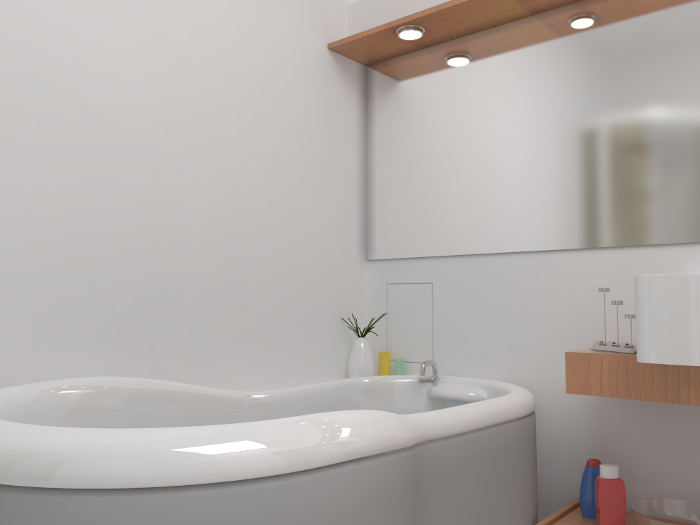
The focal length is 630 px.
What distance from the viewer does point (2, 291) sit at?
5.43ft

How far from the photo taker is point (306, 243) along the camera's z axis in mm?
2534

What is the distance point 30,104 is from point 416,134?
150 centimetres

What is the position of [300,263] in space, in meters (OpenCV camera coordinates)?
(-0.19, 0.01, 2.51)

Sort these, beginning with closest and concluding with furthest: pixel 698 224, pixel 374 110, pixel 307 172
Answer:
pixel 698 224, pixel 307 172, pixel 374 110

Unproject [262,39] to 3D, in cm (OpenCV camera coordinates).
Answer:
(-33, -84, 239)

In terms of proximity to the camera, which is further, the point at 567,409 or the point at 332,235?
the point at 332,235

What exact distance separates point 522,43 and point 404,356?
133 cm

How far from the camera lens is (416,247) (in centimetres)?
265

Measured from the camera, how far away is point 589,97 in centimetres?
221

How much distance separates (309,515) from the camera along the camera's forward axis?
1034 millimetres

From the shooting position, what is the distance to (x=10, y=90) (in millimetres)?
1690

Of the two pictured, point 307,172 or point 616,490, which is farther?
point 307,172

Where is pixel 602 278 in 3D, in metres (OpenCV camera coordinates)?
(0.86, 0.05, 2.16)

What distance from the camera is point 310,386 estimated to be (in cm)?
218

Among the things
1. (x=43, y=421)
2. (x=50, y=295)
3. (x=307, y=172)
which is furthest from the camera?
(x=307, y=172)

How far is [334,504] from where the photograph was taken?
107cm

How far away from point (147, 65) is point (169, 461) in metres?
1.46

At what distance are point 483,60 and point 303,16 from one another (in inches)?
29.5

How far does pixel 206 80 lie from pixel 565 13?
4.28 ft

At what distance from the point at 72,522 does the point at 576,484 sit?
5.83ft

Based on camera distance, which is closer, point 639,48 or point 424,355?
point 639,48

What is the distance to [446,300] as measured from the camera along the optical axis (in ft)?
8.40
